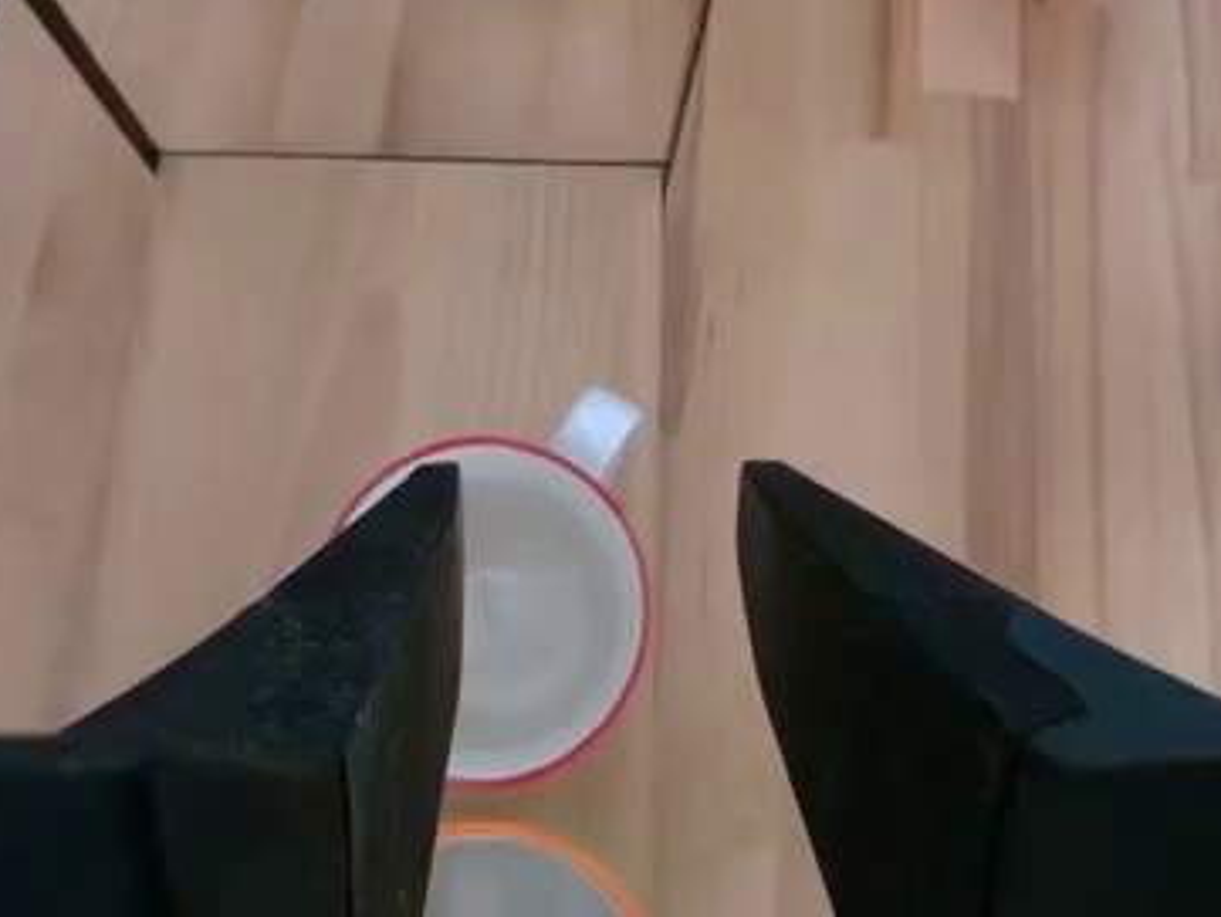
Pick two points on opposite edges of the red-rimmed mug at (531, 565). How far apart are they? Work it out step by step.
Actual size ~ 7.8 cm
Endpoints: (476, 438), (604, 733)
Apparent size = sqrt((604 - 476)**2 + (733 - 438)**2) = 322 px
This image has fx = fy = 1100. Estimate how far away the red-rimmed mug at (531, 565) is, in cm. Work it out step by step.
Distance from the camera = focal length * actual size / apparent size = 1100 * 7.8 / 322 = 26.6 cm
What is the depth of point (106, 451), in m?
0.44
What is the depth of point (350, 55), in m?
0.49
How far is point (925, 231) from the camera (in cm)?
45.4
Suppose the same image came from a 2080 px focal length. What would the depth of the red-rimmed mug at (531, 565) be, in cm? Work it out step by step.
Distance from the camera = focal length * actual size / apparent size = 2080 * 7.8 / 322 = 50.4 cm
